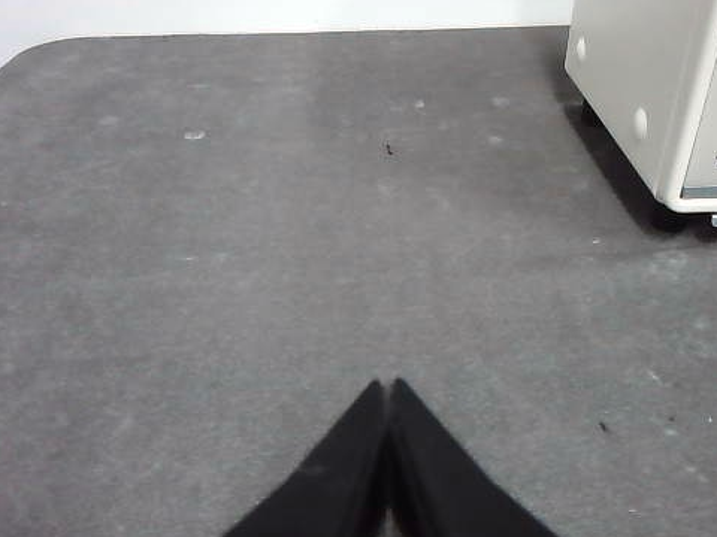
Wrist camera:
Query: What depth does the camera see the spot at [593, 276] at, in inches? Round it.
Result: 14 inches
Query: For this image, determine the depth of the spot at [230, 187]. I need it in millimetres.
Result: 434 millimetres
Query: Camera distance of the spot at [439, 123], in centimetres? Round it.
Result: 51 centimetres
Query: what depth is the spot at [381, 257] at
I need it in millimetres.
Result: 367 millimetres
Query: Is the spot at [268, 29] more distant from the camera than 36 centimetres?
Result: Yes
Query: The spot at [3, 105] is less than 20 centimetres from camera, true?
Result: No
